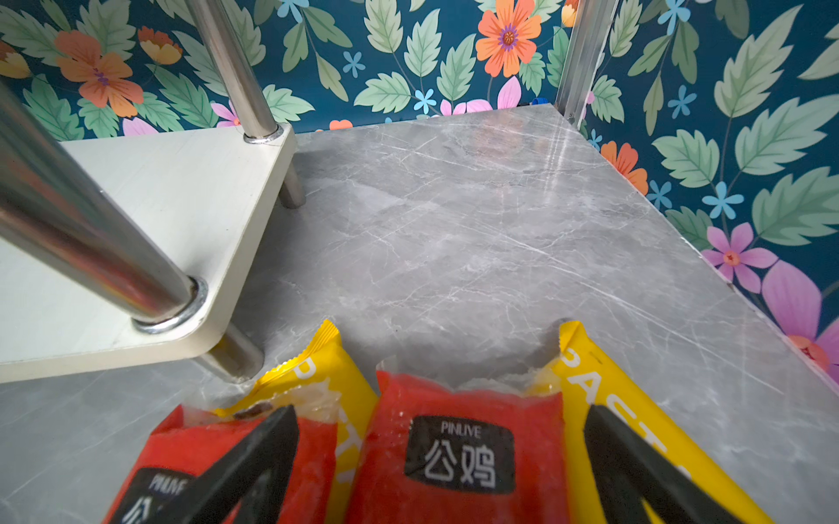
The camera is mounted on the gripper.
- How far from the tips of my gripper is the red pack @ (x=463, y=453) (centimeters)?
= 2.9
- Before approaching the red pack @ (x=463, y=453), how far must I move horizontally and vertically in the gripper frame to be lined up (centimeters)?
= right by 1.1; down by 2.6
